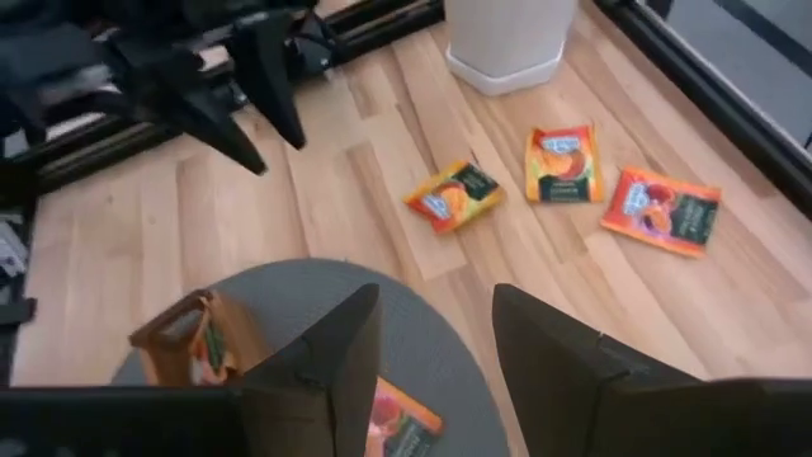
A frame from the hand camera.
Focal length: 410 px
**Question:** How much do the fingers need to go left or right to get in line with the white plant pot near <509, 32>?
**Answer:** Right by 0.084 m

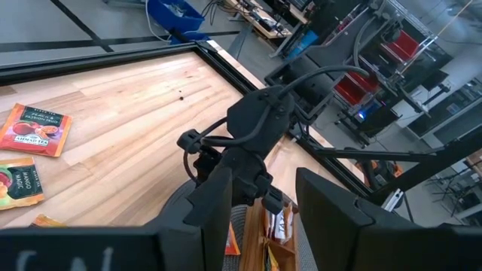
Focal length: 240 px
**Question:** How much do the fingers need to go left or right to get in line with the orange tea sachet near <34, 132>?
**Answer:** Left by 0.287 m

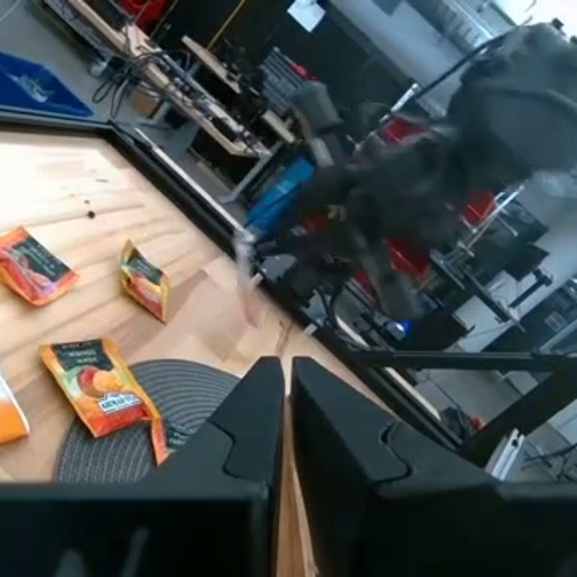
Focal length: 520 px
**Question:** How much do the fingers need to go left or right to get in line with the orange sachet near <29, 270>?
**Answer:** Left by 0.176 m

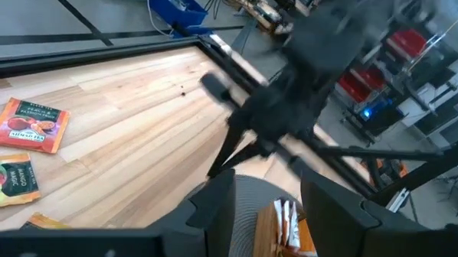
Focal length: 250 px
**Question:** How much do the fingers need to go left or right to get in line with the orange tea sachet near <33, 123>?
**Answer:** Left by 0.289 m

